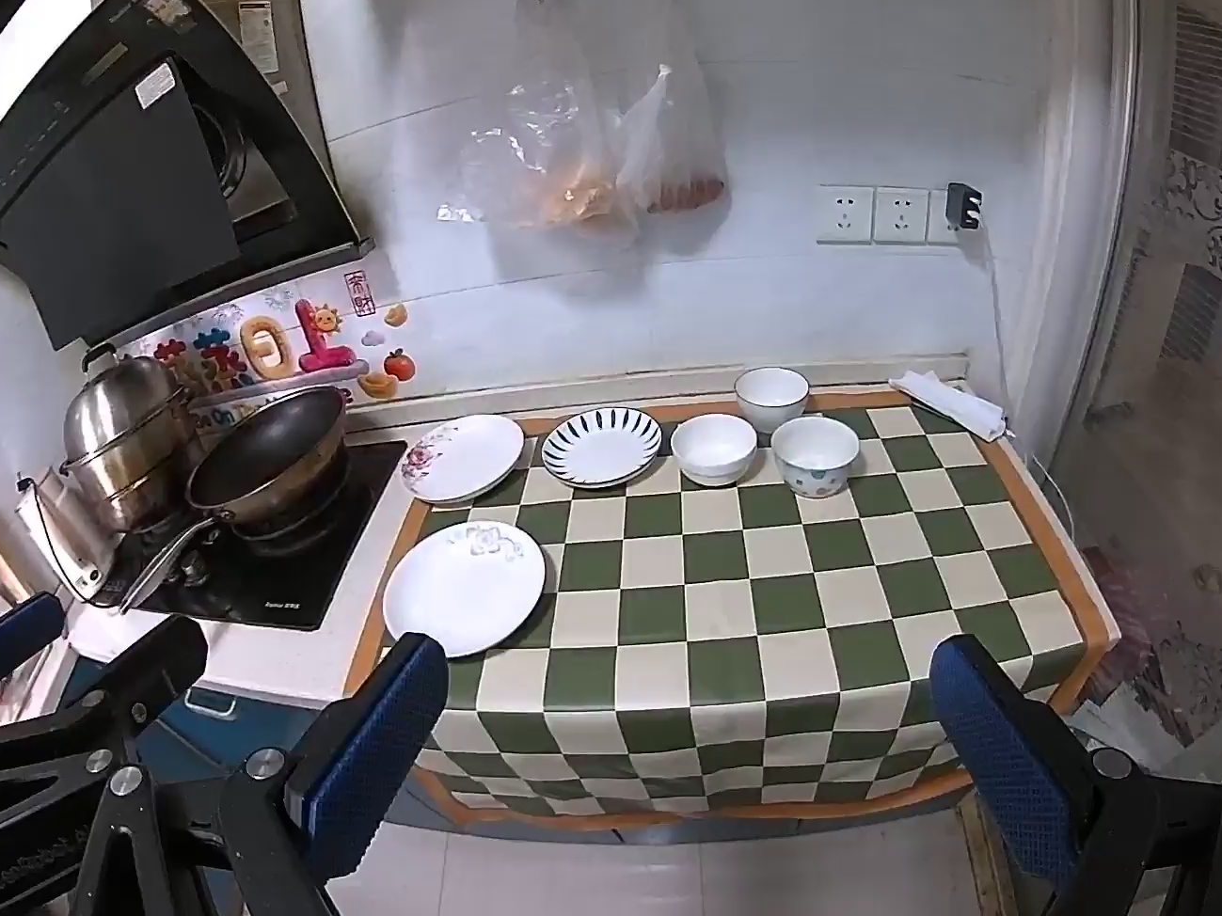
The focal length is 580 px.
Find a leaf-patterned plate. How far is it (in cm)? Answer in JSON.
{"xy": [606, 446], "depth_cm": 88.1}
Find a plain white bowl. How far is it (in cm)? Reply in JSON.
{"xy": [710, 446], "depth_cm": 80.1}
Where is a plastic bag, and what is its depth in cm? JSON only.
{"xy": [674, 157], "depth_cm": 66.6}
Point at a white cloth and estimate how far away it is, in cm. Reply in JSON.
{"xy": [972, 412], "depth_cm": 82.7}
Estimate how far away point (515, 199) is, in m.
0.640
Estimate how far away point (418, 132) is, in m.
0.663
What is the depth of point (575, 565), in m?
0.700
